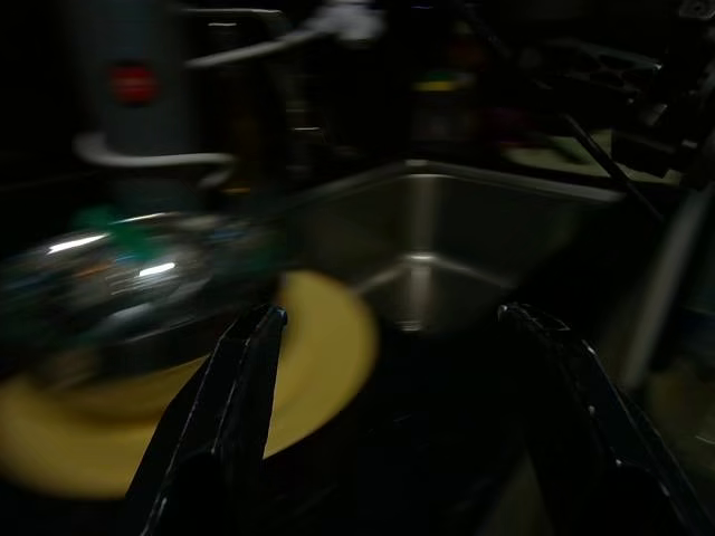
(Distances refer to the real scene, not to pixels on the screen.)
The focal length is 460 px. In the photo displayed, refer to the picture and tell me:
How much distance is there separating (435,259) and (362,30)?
1.463ft

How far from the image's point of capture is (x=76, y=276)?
0.272m

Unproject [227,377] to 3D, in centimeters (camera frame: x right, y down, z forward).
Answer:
(-2.3, 2.0, 7.7)

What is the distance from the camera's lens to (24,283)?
0.847ft

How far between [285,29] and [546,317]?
0.525 m

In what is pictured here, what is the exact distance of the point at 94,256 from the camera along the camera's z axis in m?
0.293

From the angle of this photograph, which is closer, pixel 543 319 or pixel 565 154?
pixel 543 319

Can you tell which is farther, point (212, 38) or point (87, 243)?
point (212, 38)

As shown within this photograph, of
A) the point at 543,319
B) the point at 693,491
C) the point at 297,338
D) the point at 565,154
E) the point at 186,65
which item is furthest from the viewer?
the point at 565,154

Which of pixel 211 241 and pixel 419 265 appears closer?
pixel 211 241

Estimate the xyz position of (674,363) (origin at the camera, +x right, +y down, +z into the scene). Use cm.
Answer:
(60.5, 19.7, 87.5)

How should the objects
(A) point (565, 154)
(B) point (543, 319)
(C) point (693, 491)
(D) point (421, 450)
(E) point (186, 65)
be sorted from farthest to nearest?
1. (A) point (565, 154)
2. (E) point (186, 65)
3. (D) point (421, 450)
4. (B) point (543, 319)
5. (C) point (693, 491)

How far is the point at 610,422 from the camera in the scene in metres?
0.069

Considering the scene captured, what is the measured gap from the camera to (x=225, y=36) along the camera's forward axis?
554mm

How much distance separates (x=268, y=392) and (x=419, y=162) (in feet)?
2.622

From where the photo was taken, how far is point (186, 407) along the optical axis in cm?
7.3

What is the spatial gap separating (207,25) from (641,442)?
23.48 inches

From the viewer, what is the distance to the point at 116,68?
451 mm

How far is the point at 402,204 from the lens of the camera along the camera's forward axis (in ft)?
2.700

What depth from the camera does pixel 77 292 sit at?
10.28 inches

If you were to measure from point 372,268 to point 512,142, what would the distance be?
0.366 metres

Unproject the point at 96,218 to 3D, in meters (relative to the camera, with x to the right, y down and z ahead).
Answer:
(-0.189, -0.031, 0.323)
